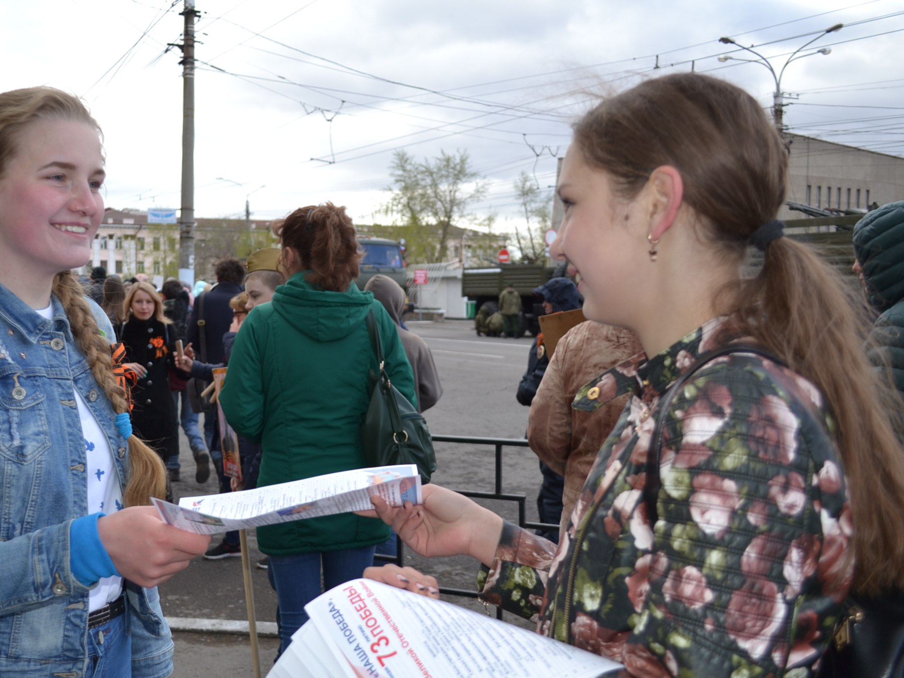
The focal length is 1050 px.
**Question:** distance camera the dark green handbag at (393, 420)
(in m)
**Answer:** 2.65

**Question:** Give the depth of the teal blue sleeve cuff at (88, 551) relative to the camera. (in m)
**Answer:** 1.56

**Question:** Relative to the camera, is the spot at (289, 371) farther off than the spot at (66, 170)?
**Answer:** Yes.

**Question:** If I'm looking through this camera, how far away is the spot at (636, 202) (m)?
**Answer:** 1.43

**Question:** Distance of the spot at (133, 464) from the lens (m)?
**Answer:** 1.88

**Question:** Can you measure the teal blue sleeve cuff at (88, 551) to the dark green handbag at (393, 420) (m)?
**Answer:** 1.21

